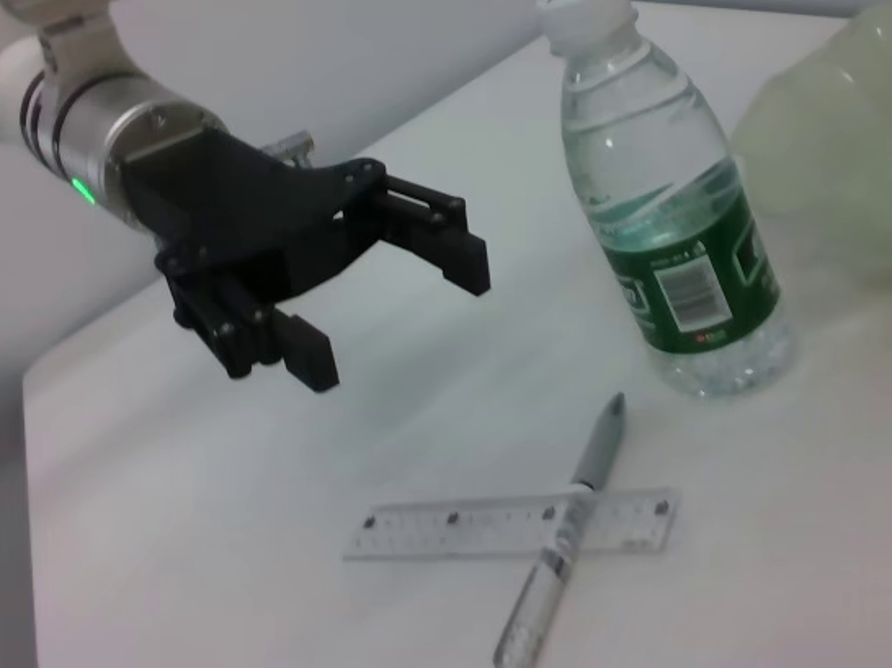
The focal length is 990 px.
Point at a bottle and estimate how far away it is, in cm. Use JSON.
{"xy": [678, 245], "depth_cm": 36.3}
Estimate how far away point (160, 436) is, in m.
0.596
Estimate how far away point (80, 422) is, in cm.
66.1
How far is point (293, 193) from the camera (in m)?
0.327
